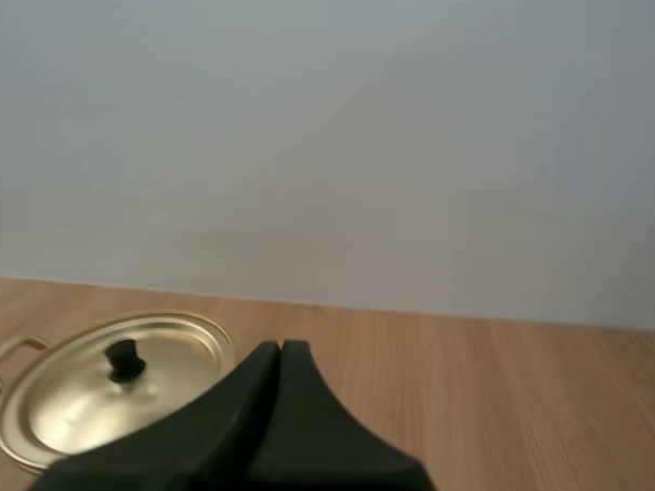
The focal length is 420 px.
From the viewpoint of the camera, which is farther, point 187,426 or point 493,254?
point 493,254

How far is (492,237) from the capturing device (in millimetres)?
467

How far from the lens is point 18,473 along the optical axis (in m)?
0.327

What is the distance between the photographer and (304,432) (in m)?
0.066

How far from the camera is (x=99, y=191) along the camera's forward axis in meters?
0.527

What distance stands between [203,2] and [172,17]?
38 mm

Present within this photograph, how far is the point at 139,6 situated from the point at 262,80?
14.2 cm

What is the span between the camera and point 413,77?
0.409 m

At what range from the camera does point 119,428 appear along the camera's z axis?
28.0cm

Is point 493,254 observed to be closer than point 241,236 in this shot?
Yes

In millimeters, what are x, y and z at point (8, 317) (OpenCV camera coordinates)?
(-401, 91, 519)

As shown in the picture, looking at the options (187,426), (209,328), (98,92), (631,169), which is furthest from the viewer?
(98,92)

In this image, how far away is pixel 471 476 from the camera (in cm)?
32.1

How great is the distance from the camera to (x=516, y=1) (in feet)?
1.207

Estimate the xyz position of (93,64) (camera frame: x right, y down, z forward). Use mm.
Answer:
(-257, -199, 454)

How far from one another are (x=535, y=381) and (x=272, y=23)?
0.443 m

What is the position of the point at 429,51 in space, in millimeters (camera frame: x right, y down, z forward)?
(98, -186, 397)

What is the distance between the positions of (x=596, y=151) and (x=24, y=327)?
67.1cm

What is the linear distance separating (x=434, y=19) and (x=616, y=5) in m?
0.155

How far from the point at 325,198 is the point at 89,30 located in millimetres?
308

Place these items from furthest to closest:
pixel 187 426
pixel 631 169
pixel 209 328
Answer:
1. pixel 631 169
2. pixel 209 328
3. pixel 187 426

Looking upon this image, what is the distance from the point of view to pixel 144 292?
1.881 feet

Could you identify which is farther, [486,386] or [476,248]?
[476,248]
